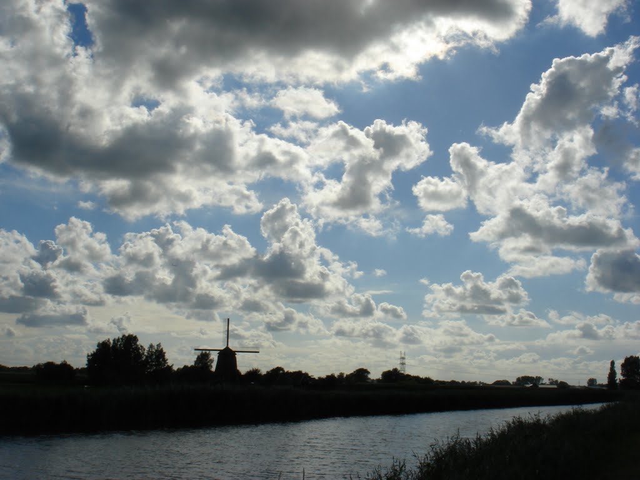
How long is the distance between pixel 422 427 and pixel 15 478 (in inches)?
1344

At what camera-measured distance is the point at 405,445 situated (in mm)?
36125

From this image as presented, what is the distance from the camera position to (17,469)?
83.4 feet

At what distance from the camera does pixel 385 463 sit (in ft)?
94.2

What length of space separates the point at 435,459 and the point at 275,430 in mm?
28553

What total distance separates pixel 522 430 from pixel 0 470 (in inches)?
898

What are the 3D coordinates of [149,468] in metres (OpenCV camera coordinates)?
(-7.88, 10.53, 26.86)

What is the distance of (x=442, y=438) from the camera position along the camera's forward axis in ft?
127

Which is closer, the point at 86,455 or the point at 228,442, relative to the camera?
the point at 86,455

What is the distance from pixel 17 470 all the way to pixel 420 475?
1817 cm

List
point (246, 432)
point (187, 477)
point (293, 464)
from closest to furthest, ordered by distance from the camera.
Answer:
1. point (187, 477)
2. point (293, 464)
3. point (246, 432)

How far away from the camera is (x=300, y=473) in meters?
27.0

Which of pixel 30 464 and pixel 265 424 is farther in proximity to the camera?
pixel 265 424

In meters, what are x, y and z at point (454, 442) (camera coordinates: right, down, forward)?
(5.24, 7.86, 22.66)

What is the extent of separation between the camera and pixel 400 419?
193ft

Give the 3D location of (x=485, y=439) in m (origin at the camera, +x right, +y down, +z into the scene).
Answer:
(7.77, 9.36, 27.41)

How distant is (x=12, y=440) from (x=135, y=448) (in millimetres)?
8048

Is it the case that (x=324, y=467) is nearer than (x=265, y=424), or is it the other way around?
(x=324, y=467)

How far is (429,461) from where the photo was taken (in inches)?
779

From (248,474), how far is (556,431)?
13671 mm

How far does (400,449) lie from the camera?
34250 millimetres

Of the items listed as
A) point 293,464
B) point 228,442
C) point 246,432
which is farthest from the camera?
point 246,432

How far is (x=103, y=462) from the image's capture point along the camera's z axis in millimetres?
27578
